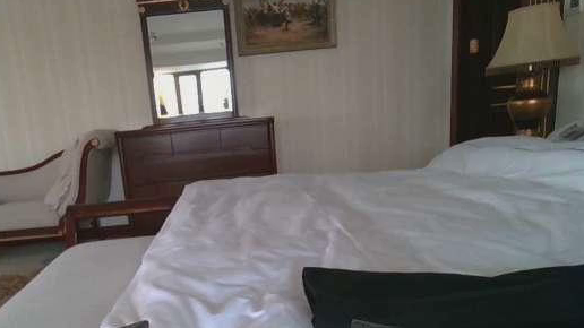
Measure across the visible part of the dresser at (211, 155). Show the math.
Physical size ≈ 113.7 cm
Edge pixels: (121, 165), (274, 149)
Size in pixels = sqrt((274 - 121)^2 + (165 - 149)^2) = 154 px
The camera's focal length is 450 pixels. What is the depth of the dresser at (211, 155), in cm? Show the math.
Depth = focal length * physical size / size in pixels = 450 * 113.7 / 154 = 332.2 cm
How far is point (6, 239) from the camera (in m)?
3.12
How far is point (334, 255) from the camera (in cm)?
76.7
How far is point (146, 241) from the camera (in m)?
1.72
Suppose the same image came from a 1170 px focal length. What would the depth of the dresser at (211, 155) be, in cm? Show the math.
Depth = focal length * physical size / size in pixels = 1170 * 113.7 / 154 = 863.8 cm
